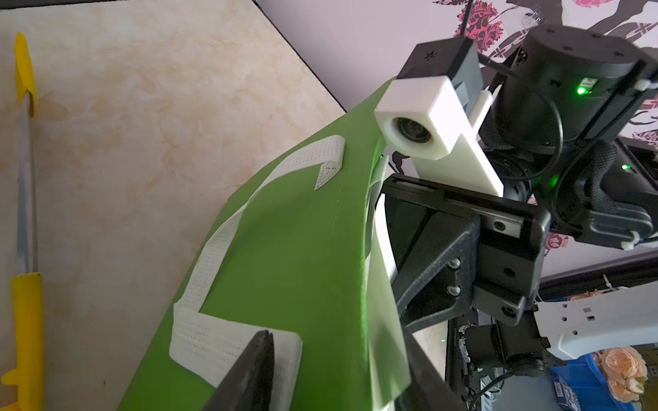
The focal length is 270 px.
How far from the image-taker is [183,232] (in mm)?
289

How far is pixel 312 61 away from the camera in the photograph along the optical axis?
2.219 feet

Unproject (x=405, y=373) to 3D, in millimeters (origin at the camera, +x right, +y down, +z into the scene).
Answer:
(20, 42, 75)

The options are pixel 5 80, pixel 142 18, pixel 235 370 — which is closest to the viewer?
pixel 235 370

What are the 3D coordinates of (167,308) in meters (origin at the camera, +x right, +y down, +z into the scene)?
(-0.149, 0.088, 0.254)

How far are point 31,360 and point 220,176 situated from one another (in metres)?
0.217

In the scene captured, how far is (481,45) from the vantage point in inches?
20.92

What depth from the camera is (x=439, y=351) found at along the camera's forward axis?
1.599 ft

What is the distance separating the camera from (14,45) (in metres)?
0.232

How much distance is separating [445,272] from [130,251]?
267mm

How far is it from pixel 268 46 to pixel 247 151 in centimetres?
26.6

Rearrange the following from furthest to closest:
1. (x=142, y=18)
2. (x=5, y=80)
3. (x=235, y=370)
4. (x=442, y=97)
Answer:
(x=142, y=18)
(x=5, y=80)
(x=442, y=97)
(x=235, y=370)

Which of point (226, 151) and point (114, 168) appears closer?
point (114, 168)

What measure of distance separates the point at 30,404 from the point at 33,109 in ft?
0.732

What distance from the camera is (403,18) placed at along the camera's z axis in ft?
1.827

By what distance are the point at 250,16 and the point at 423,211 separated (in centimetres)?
55.6

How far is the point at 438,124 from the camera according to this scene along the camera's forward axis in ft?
0.391

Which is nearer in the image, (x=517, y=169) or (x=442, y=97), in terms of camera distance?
(x=442, y=97)

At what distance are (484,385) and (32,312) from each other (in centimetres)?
61.0

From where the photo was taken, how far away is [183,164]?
319 mm

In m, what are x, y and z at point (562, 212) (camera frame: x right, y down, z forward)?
(0.183, 0.005, 0.215)

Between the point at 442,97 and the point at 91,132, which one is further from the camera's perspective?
the point at 91,132

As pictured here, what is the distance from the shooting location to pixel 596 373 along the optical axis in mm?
670
